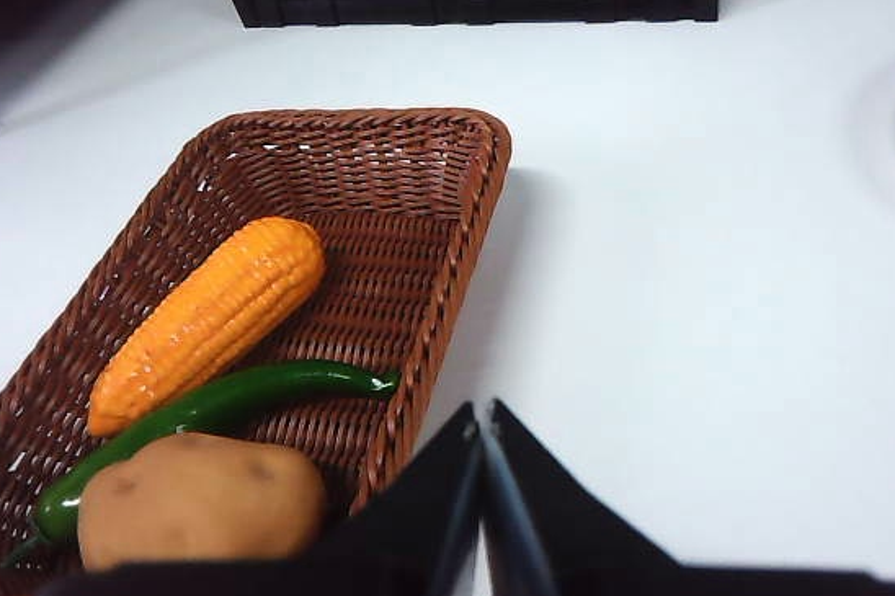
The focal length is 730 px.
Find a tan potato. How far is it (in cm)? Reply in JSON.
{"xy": [198, 502], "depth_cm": 26.8}
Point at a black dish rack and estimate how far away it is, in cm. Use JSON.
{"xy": [503, 2], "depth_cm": 57.5}
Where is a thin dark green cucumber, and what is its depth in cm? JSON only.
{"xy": [227, 400], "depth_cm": 33.7}
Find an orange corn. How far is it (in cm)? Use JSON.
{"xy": [211, 317], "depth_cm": 35.3}
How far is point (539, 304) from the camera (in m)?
0.388
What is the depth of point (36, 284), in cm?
47.9
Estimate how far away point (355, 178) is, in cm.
43.5
